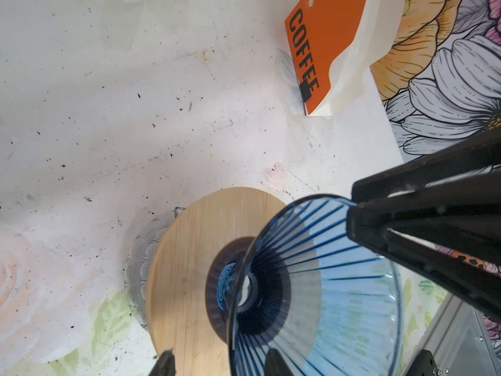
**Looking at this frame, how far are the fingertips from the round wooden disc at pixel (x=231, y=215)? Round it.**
8 centimeters from the fingertips.

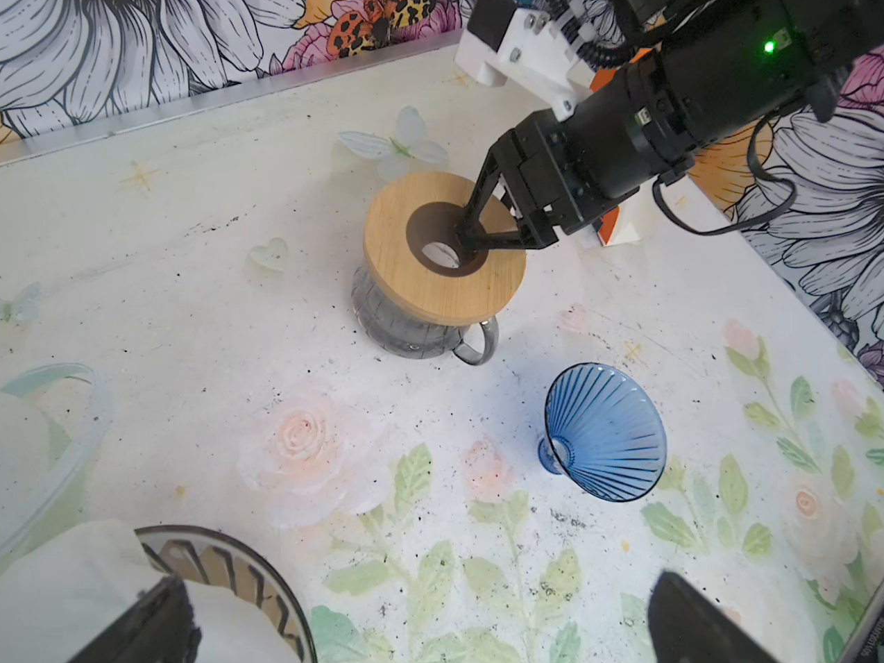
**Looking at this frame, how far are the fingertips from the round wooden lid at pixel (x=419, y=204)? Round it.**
29 centimeters from the fingertips.

